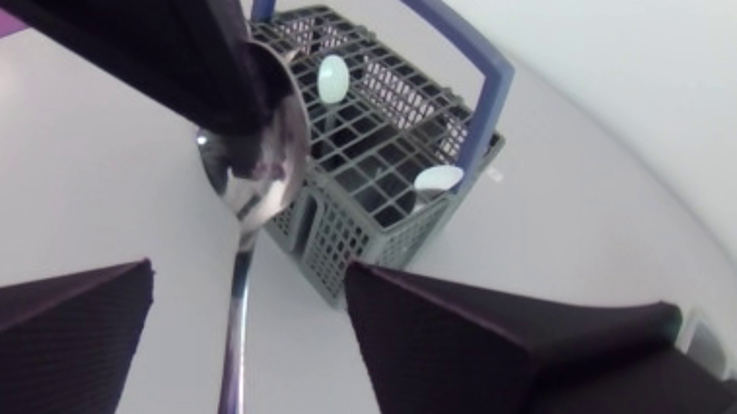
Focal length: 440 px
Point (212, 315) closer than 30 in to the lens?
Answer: yes
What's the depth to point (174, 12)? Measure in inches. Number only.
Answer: 2.7
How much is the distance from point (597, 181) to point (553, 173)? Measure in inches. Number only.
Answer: 3.2
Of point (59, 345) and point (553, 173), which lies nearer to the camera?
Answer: point (59, 345)
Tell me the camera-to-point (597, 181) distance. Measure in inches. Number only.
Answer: 21.0
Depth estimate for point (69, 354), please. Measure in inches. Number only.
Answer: 2.3
